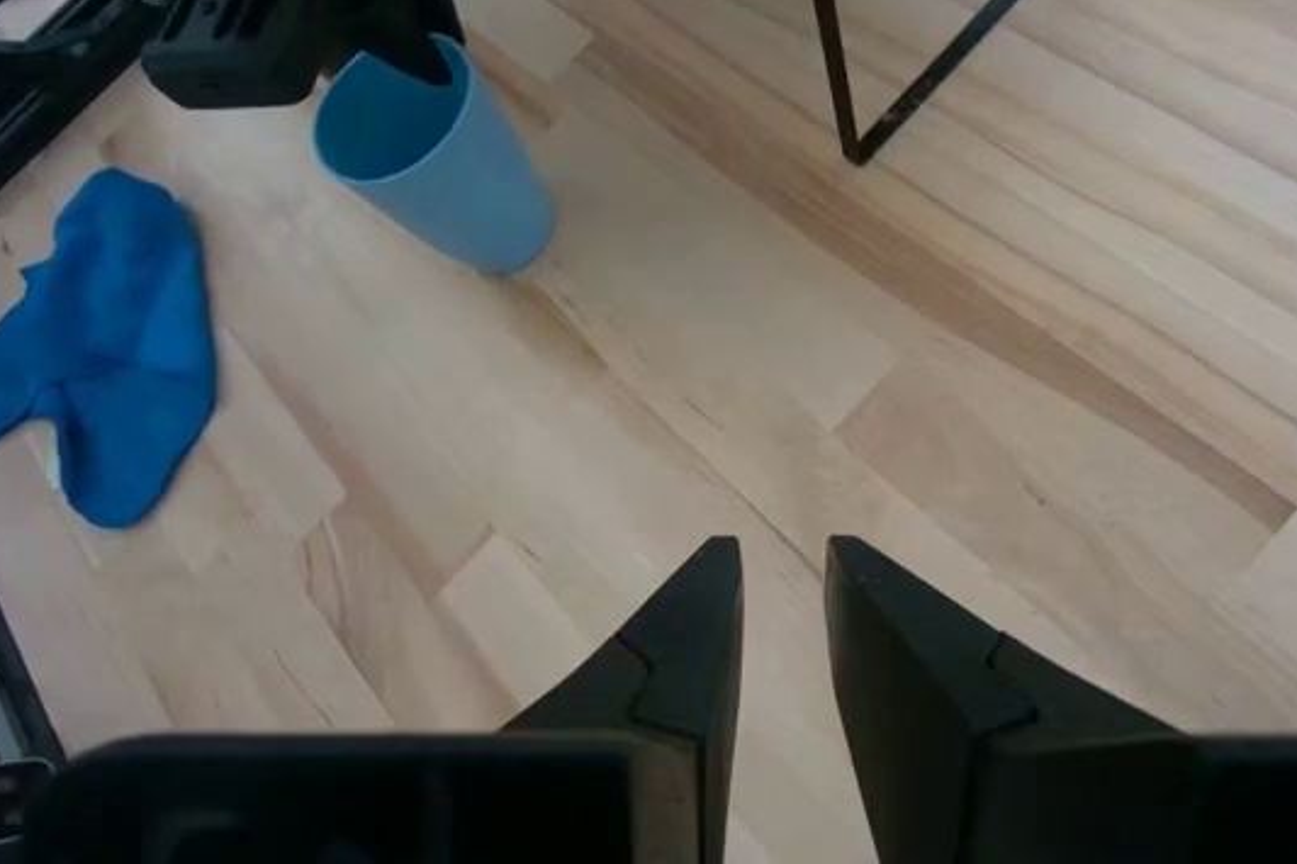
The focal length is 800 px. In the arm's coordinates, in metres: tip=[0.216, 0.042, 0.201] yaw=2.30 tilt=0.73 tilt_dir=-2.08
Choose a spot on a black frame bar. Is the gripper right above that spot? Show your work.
Black frame bar: at (857, 144)
Spot straight below the gripper: (903, 650)
Error right in the image ≈ -0.006 m
Error up in the image ≈ 0.236 m
Image right, in the arm's axes = (cos(yaw), sin(yaw)) = (cos(2.30), sin(2.30)) = (-0.666, 0.746)
Image up, in the arm's axes = (-sin(yaw), cos(yaw)) = (-0.746, -0.666)
Move = error right × image right + error up × image up = -0.006 × (-0.666, 0.746) + 0.236 × (-0.746, -0.666) = (-0.172, -0.162) m
Target = tip + move = (0.216, 0.042) + (-0.172, -0.162) = (0.044, -0.120) m
Length of the move = √((-0.172)² + (-0.162)²) = 0.236 m
Lined up (within 0.02 m)? 0.236 ≥ 0.02, so no
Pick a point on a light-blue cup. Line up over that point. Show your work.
Light-blue cup: at (468, 217)
Spot straight below the gripper: (903, 650)
Error right in the image ≈ -0.180 m
Error up in the image ≈ 0.190 m
Image right, in the arm's axes = (cos(yaw), sin(yaw)) = (cos(2.30), sin(2.30)) = (-0.666, 0.746)
Image up, in the arm's axes = (-sin(yaw), cos(yaw)) = (-0.746, -0.666)
Move = error right × image right + error up × image up = -0.180 × (-0.666, 0.746) + 0.190 × (-0.746, -0.666) = (-0.022, -0.261) m
Target = tip + move = (0.216, 0.042) + (-0.022, -0.261) = (0.194, -0.219) m
Length of the move = √((-0.022)² + (-0.261)²) = 0.262 m
Lined up already (within 0.02 m)? 0.262 ≥ 0.02, so no
